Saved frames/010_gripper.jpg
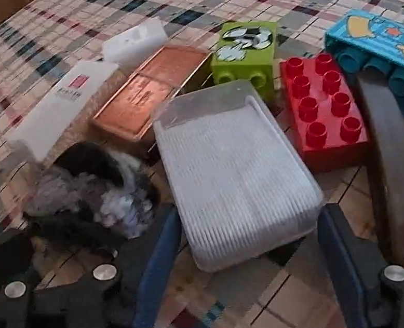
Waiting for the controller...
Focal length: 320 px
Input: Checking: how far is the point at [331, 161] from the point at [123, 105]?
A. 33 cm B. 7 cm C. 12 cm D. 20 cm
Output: C. 12 cm
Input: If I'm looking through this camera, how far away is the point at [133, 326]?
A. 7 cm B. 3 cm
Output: A. 7 cm
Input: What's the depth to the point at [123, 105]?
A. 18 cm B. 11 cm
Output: A. 18 cm
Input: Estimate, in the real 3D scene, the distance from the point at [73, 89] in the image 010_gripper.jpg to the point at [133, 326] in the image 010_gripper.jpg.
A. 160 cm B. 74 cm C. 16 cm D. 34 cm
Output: C. 16 cm
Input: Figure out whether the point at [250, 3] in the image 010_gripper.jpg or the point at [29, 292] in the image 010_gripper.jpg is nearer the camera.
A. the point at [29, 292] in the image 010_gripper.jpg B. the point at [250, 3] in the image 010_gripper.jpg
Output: A. the point at [29, 292] in the image 010_gripper.jpg
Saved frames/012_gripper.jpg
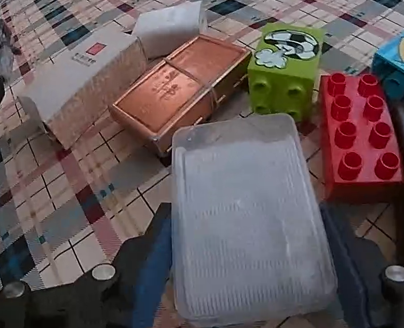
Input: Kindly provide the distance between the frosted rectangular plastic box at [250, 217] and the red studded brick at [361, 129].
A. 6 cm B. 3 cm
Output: A. 6 cm
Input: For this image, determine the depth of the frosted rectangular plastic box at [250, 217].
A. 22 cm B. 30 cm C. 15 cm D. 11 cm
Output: D. 11 cm
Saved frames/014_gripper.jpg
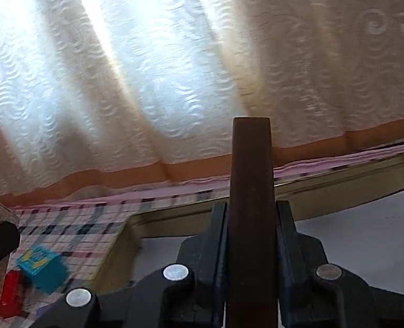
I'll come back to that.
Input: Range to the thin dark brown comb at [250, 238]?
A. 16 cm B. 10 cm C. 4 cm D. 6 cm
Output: B. 10 cm
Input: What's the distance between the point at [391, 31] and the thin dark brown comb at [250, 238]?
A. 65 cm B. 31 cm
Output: B. 31 cm
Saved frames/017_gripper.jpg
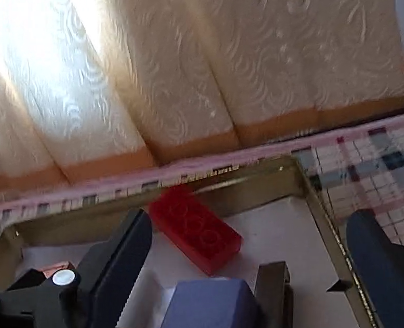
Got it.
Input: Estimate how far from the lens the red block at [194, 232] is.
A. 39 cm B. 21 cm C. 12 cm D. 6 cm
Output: B. 21 cm
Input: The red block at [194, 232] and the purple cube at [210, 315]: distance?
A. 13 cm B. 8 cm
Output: B. 8 cm
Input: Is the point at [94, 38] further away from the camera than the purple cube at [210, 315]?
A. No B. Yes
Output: B. Yes
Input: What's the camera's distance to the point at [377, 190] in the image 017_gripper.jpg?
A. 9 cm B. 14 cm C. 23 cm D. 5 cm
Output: C. 23 cm
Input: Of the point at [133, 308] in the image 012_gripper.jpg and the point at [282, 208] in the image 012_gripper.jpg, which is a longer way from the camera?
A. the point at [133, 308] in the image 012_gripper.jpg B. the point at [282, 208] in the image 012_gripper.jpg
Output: B. the point at [282, 208] in the image 012_gripper.jpg
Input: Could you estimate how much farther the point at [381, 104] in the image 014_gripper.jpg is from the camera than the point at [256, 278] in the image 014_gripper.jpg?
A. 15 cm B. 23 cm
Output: B. 23 cm
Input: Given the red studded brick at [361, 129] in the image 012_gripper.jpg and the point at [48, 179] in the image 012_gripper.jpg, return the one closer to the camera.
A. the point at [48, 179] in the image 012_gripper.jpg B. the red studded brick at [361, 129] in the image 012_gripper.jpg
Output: B. the red studded brick at [361, 129] in the image 012_gripper.jpg
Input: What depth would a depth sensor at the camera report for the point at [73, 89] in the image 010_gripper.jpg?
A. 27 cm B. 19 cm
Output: B. 19 cm
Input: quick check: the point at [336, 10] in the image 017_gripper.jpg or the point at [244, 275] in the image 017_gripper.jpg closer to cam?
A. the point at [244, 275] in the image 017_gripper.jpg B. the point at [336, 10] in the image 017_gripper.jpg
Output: A. the point at [244, 275] in the image 017_gripper.jpg
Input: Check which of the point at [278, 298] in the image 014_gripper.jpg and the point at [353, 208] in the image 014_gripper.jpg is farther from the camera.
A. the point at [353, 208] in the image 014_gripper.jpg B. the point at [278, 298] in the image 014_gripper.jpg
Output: A. the point at [353, 208] in the image 014_gripper.jpg
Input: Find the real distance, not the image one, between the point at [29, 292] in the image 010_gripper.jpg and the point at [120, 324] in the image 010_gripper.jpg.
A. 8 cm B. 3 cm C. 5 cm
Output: B. 3 cm
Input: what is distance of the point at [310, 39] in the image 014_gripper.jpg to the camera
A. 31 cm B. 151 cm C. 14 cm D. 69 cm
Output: A. 31 cm
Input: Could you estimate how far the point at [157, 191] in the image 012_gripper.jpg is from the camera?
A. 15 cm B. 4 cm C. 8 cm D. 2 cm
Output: A. 15 cm
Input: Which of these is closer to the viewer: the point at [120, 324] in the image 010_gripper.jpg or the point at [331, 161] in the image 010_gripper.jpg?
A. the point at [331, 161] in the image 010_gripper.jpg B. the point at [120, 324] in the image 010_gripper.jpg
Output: B. the point at [120, 324] in the image 010_gripper.jpg
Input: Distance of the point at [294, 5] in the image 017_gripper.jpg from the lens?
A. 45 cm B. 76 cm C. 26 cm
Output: C. 26 cm
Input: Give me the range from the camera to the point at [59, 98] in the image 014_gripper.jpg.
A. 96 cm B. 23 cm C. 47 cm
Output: C. 47 cm
